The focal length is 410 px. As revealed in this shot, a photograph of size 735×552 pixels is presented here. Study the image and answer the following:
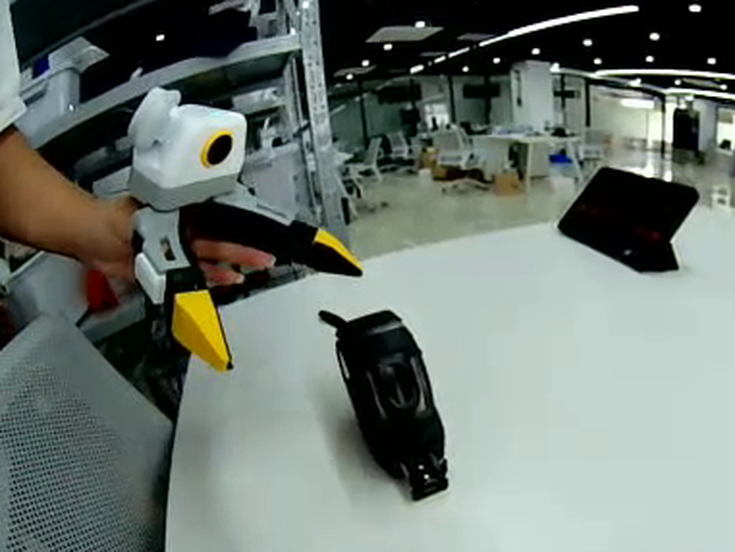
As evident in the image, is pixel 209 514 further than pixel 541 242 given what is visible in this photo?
No

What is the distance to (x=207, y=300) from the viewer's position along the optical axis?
209mm

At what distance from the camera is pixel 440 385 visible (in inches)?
12.29

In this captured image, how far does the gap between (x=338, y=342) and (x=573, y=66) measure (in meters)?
6.439

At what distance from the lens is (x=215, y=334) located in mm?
196

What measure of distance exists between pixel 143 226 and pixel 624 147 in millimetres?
5771

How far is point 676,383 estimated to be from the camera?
24.2cm

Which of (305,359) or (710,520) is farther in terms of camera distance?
(305,359)

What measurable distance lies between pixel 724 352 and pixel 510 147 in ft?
15.260

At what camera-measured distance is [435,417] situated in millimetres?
226

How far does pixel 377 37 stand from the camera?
511.9cm

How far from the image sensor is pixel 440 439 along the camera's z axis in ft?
0.739

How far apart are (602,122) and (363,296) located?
5826 mm

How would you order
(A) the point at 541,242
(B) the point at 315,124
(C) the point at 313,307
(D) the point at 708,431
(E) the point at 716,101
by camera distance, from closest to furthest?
(D) the point at 708,431
(C) the point at 313,307
(A) the point at 541,242
(B) the point at 315,124
(E) the point at 716,101

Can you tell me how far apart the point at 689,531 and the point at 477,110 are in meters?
6.289

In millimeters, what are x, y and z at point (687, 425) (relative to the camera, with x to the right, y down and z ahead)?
(217, 95, 202)

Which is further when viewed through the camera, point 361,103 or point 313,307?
point 361,103

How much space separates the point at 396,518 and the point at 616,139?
19.236ft

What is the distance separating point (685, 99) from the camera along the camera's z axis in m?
4.269

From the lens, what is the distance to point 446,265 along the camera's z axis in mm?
548

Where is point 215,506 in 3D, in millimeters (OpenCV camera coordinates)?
(-115, 149, 239)

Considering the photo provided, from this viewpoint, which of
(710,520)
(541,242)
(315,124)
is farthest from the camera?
(315,124)

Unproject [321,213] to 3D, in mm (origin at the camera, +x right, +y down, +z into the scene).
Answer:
(-134, -179, 1149)
